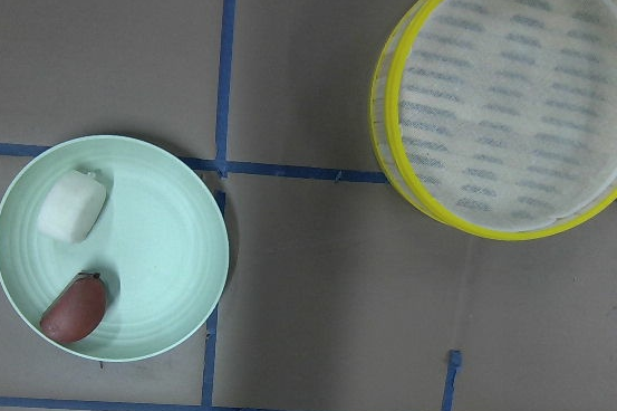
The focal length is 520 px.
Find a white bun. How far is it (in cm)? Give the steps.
Position in the image: (73, 204)
Edges: (54, 238), (91, 172)
Span in the image = √((91 - 54)² + (238 - 172)²) = 76 px
Real span ≈ 6.5 cm
Depth = focal length · real span / span in the image = 520 · 6.5 / 76 = 44.5 cm
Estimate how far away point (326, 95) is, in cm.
45.2
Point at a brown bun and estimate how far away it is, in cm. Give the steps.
Position in the image: (75, 308)
Edges: (50, 338), (103, 285)
Span in the image = √((103 - 50)² + (338 - 285)²) = 75 px
Real span ≈ 6.1 cm
Depth = focal length · real span / span in the image = 520 · 6.1 / 75 = 42.3 cm
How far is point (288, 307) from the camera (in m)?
0.504
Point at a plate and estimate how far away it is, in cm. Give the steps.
Position in the image: (165, 258)
Edges: (111, 135), (111, 362)
Span in the image = 362 - 135 = 227 px
Real span ≈ 19.7 cm
Depth = focal length · real span / span in the image = 520 · 19.7 / 227 = 45.1 cm
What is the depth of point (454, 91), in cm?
41.6
